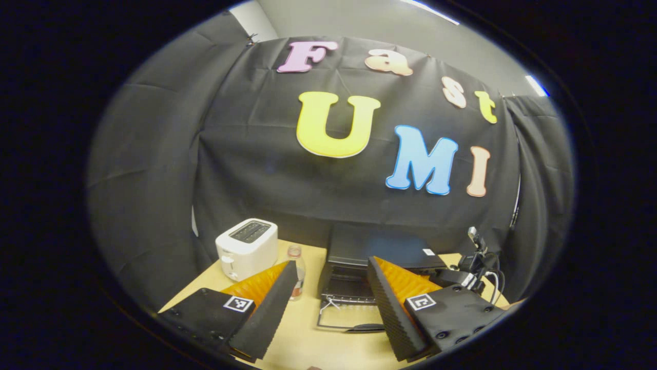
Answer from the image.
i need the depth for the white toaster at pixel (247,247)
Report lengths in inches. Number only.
14.9
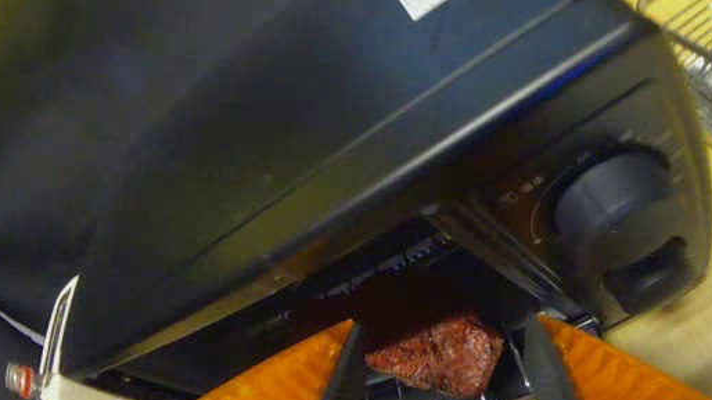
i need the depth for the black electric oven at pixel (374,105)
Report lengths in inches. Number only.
4.5
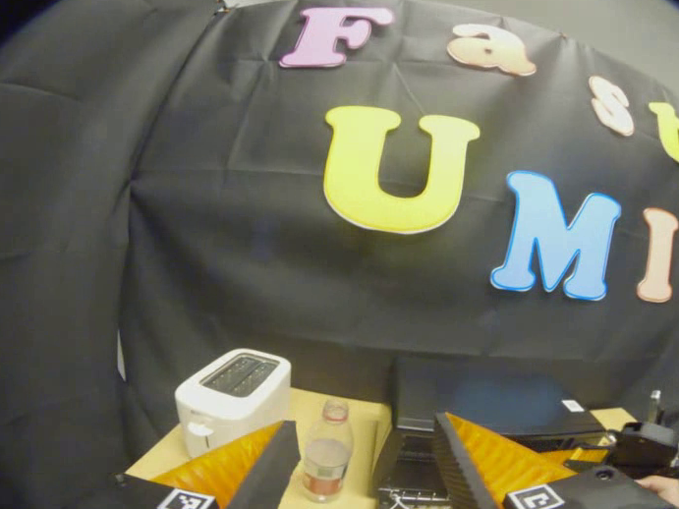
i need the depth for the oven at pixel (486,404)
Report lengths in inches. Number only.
15.3
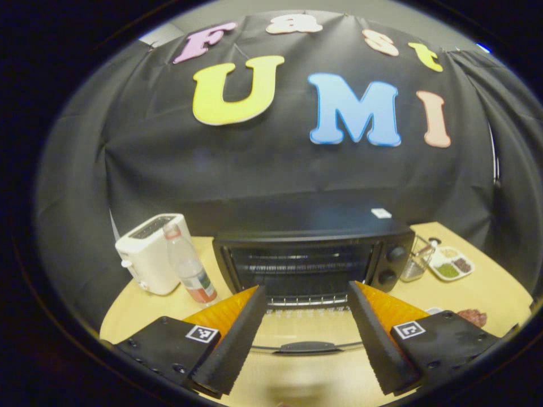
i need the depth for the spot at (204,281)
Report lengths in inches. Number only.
12.0
